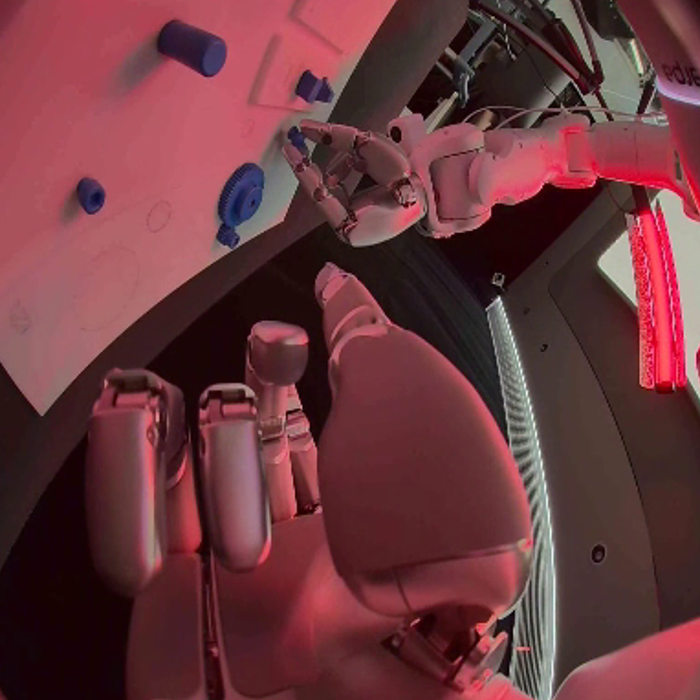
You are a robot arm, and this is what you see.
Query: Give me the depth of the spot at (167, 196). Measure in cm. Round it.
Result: 15 centimetres
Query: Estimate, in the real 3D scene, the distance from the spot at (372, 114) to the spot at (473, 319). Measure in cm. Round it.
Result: 252 centimetres
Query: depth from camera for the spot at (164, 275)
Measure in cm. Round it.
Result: 20 centimetres
